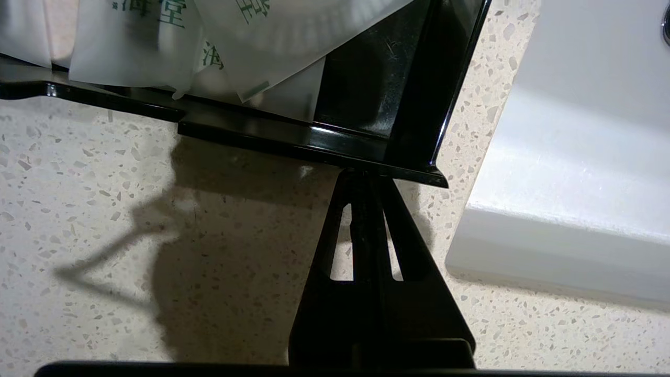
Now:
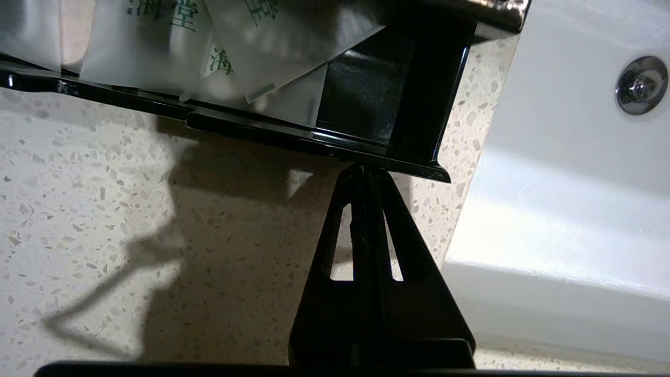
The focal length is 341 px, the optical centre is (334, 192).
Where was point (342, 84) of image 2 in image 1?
moved
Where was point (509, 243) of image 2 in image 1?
[531, 190]
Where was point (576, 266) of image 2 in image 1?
[600, 214]
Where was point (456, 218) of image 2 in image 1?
[486, 147]
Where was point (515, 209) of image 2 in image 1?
[539, 154]
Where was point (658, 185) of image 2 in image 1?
out of view
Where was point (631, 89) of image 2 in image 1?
out of view
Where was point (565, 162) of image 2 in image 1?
[597, 104]
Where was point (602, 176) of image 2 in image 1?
[636, 119]
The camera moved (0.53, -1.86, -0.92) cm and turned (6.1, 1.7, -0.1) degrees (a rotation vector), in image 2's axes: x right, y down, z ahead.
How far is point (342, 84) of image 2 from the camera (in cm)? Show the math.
Match in image 1: it moved, so can't triangulate
Depth ≈ 14.1 cm
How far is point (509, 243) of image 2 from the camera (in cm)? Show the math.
Match in image 1: (531, 190)
Lens distortion: small
Corrected for the turn = (531, 190) rotated by (-6.1, -1.7, 0.1) degrees = (519, 226)
Disparity in y = 226 - 243 = -17 px
Pixels from centre = 226 - 192 = 34 px
Depth = (focal length · move down - pixels from centre · move ahead) / disparity = (341 · (-1.86) - 34 · (-0.92)) / (-17) = (-634.26 - (-31.28)) / (-17) = -602.98 / (-17) = 35.5 cm
